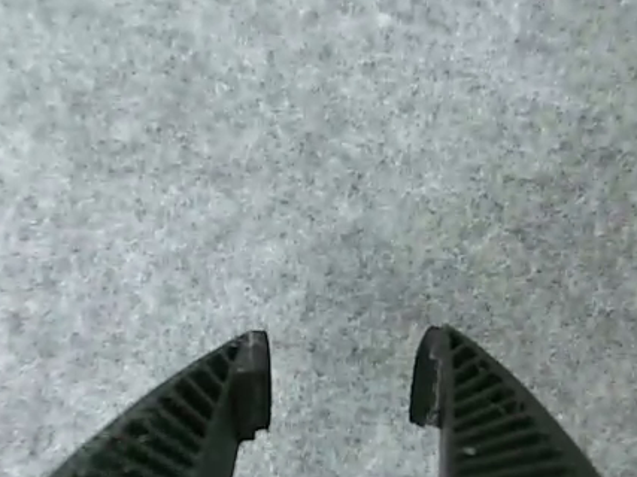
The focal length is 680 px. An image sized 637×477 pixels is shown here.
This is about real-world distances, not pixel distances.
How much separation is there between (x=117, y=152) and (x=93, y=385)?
0.054 metres

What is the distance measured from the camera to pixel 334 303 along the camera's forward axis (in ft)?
0.519

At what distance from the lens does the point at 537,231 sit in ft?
0.528

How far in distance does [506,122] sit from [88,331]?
0.355 feet

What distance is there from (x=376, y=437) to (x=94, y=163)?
91 mm

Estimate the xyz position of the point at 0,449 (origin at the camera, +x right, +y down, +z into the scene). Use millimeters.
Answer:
(-74, 49, 155)

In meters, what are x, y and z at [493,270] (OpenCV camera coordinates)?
(0.041, 0.008, 0.161)

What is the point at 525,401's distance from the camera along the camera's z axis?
0.101 metres

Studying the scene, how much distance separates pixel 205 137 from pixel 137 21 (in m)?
0.030

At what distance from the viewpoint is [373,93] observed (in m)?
0.157

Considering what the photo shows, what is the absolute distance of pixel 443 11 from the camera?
15.7 cm

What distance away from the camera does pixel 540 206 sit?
0.161 m

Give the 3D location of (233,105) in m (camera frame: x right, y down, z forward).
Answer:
(-0.020, -0.031, 0.155)

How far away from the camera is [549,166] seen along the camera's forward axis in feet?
0.527

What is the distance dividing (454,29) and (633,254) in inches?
2.68

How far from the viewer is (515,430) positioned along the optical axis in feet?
0.311

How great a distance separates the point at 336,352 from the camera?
0.521ft

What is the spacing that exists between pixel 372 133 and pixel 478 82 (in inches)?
1.07
